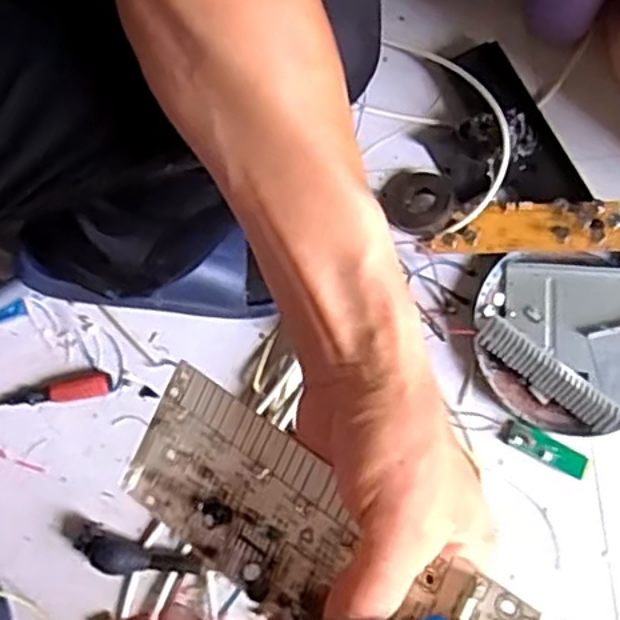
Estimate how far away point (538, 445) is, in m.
0.751
